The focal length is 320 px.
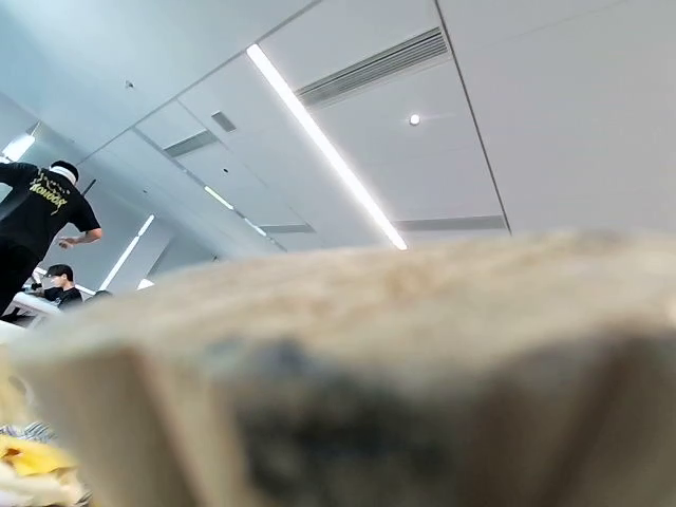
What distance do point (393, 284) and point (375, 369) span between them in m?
0.032

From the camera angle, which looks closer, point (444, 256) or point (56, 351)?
point (56, 351)

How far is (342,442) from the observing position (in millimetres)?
48

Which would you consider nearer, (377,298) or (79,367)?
(79,367)

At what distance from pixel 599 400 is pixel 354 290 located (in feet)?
0.153

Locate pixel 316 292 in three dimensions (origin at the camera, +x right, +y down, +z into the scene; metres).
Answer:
(-0.007, 0.003, 0.071)

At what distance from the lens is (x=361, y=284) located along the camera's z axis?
7.7 centimetres

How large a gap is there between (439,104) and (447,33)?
35.2 centimetres

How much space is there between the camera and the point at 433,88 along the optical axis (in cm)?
171.7

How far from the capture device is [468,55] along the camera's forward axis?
4.978ft

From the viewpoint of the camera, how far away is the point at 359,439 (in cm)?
4.8

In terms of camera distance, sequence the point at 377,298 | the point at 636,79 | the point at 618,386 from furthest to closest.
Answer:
the point at 636,79, the point at 377,298, the point at 618,386

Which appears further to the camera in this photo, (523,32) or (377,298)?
(523,32)

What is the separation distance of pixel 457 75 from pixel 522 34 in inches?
12.46

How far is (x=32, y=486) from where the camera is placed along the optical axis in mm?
357

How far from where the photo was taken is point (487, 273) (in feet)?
0.270

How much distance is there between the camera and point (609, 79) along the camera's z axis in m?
1.388

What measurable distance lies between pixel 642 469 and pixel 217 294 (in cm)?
7.8

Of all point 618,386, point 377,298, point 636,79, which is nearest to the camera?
point 618,386

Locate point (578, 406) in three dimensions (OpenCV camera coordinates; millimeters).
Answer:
(33, 18, 45)

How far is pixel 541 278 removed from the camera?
7.5 cm

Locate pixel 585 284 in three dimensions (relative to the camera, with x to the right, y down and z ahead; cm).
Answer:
(4.8, 0.1, 6.5)
